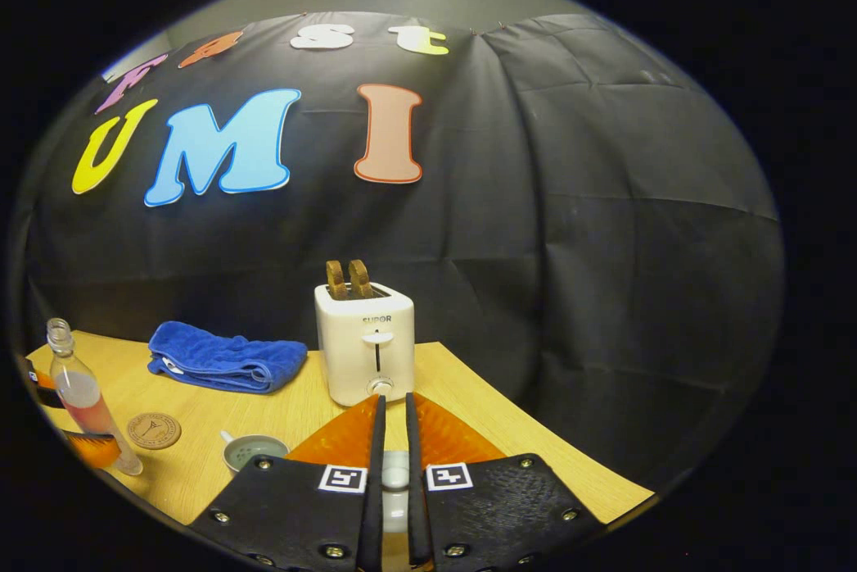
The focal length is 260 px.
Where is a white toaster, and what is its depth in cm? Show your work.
Pixel: (363, 324)
Opposite edges: (319, 347), (413, 339)
Apparent span = sqrt((413 - 319)**2 + (347 - 339)**2) = 94 px
Physical span ~ 12.3 cm
Distance = focal length * physical span / apparent span = 260 * 12.3 / 94 = 34.0 cm
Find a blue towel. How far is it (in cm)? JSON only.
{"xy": [236, 364], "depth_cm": 36.7}
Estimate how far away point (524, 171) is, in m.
0.50
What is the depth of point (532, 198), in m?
0.50
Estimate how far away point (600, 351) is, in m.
0.36
